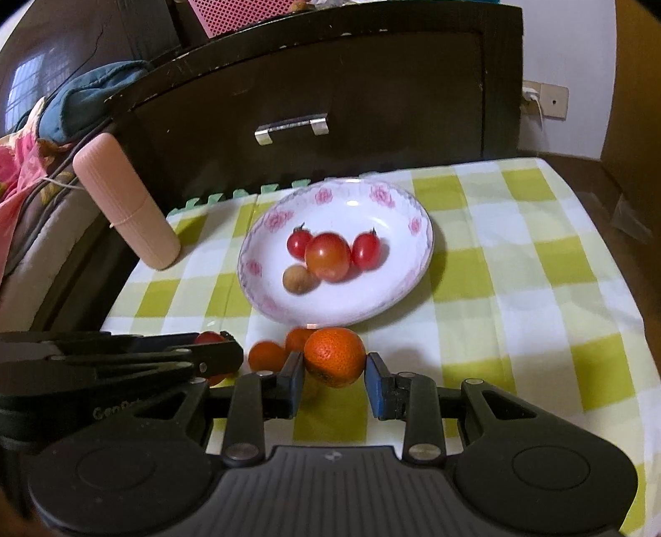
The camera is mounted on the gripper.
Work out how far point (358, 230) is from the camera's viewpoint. 12.4in
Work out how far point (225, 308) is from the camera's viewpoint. 11.8in
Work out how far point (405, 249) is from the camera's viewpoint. 10.9in
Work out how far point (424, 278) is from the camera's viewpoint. 10.5in
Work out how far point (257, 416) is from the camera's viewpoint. 2.7in
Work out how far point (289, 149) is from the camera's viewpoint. 14.7in
